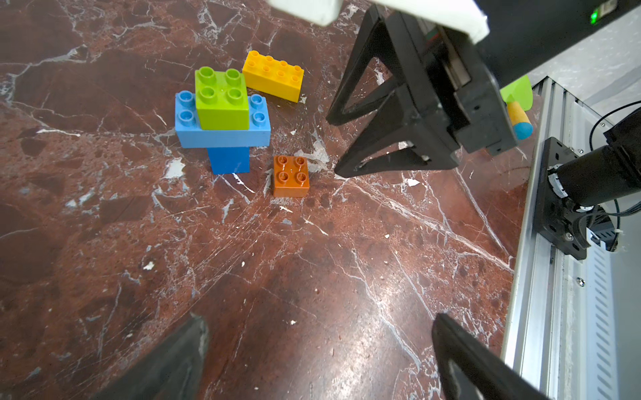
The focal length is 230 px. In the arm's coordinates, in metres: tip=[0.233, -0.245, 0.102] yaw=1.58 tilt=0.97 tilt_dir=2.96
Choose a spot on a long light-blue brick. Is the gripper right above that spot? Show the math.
Long light-blue brick: at (222, 136)
Spot straight below the gripper: (288, 323)
Error right in the picture ~ -0.063 m
Error up in the picture ~ 0.115 m
Picture right, in the arm's axes = (cos(yaw), sin(yaw)) = (cos(1.58), sin(1.58)) = (-0.009, 1.000)
Picture up, in the arm's axes = (-sin(yaw), cos(yaw)) = (-1.000, -0.009)
Move = error right * picture right + error up * picture up = -0.063 * (-0.009, 1.000) + 0.115 * (-1.000, -0.009) = (-0.114, -0.064) m
Target = tip + move = (0.233, -0.245) + (-0.114, -0.064) = (0.119, -0.309) m
Length of the move = sqrt((-0.114)**2 + (-0.064)**2) = 0.131 m
Lined up (within 0.02 m)? 0.131 >= 0.02, so no
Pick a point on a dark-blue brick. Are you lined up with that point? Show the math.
Dark-blue brick: at (229, 159)
Spot straight below the gripper: (288, 323)
Error right in the picture ~ -0.062 m
Error up in the picture ~ 0.118 m
Picture right, in the arm's axes = (cos(yaw), sin(yaw)) = (cos(1.58), sin(1.58)) = (-0.009, 1.000)
Picture up, in the arm's axes = (-sin(yaw), cos(yaw)) = (-1.000, -0.009)
Move = error right * picture right + error up * picture up = -0.062 * (-0.009, 1.000) + 0.118 * (-1.000, -0.009) = (-0.117, -0.063) m
Target = tip + move = (0.233, -0.245) + (-0.117, -0.063) = (0.116, -0.308) m
Length of the move = sqrt((-0.117)**2 + (-0.063)**2) = 0.133 m
Lined up (within 0.02 m)? 0.133 >= 0.02, so no
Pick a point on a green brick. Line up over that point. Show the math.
Green brick: at (222, 99)
Spot straight below the gripper: (288, 323)
Error right in the picture ~ -0.062 m
Error up in the picture ~ 0.123 m
Picture right, in the arm's axes = (cos(yaw), sin(yaw)) = (cos(1.58), sin(1.58)) = (-0.009, 1.000)
Picture up, in the arm's axes = (-sin(yaw), cos(yaw)) = (-1.000, -0.009)
Move = error right * picture right + error up * picture up = -0.062 * (-0.009, 1.000) + 0.123 * (-1.000, -0.009) = (-0.122, -0.063) m
Target = tip + move = (0.233, -0.245) + (-0.122, -0.063) = (0.111, -0.308) m
Length of the move = sqrt((-0.122)**2 + (-0.063)**2) = 0.137 m
Lined up before moving (within 0.02 m)? 0.137 >= 0.02, so no
